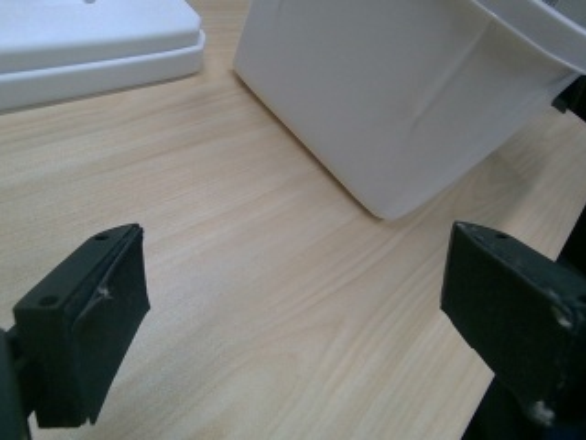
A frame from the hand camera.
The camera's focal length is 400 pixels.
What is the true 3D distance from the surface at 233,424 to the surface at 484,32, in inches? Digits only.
8.5

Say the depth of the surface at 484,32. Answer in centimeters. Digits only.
19.7

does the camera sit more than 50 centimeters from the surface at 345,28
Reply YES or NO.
NO

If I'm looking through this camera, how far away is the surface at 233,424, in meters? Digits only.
0.171

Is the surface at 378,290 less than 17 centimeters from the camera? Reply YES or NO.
NO

